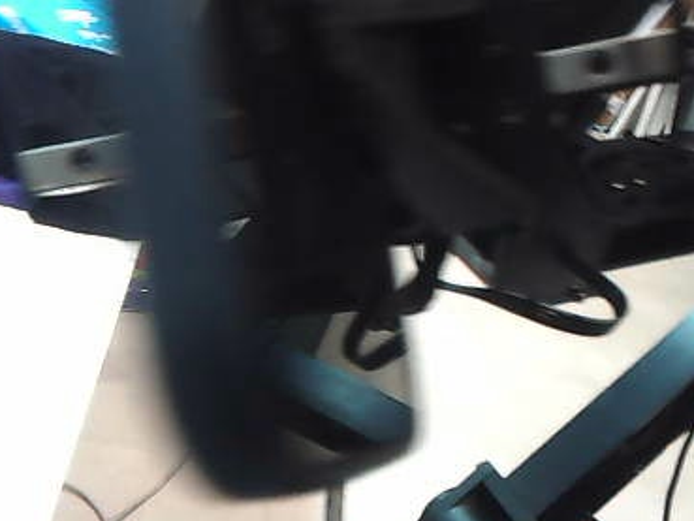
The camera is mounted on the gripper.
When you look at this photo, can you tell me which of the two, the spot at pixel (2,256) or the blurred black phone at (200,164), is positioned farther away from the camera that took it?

The spot at pixel (2,256)

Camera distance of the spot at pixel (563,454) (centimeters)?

56.8 centimeters

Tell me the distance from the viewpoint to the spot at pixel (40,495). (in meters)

0.566 meters

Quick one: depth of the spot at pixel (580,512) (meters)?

0.546 meters

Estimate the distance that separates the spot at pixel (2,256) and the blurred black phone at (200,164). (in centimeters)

75.4 centimeters

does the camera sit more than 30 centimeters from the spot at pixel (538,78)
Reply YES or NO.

NO

